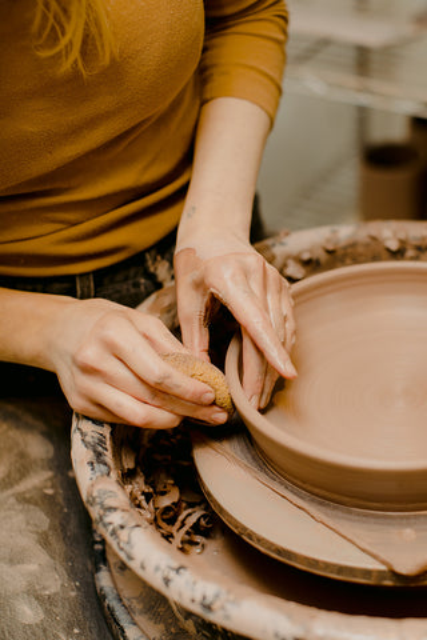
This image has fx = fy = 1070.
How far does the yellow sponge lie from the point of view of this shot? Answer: 0.858 meters
